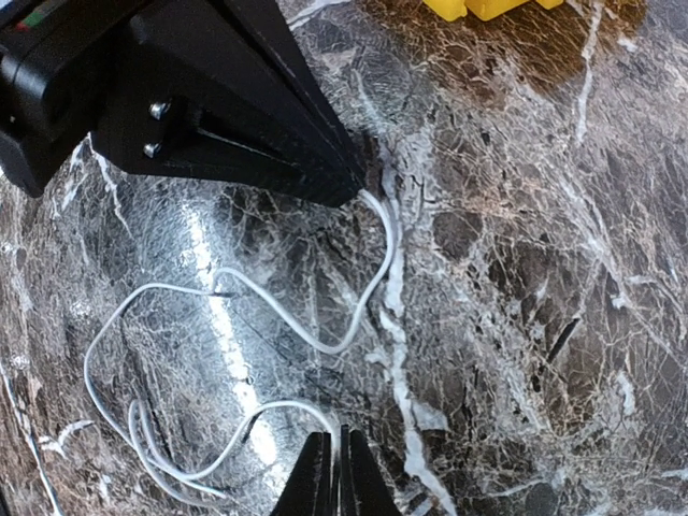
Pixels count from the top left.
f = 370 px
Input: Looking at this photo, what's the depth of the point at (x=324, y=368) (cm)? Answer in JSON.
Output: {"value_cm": 11.9}
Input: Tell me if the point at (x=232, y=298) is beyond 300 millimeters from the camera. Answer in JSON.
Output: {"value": false}
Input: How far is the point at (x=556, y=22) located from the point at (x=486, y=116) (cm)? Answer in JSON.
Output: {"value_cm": 6.2}
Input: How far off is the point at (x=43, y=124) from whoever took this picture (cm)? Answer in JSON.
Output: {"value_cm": 5.7}
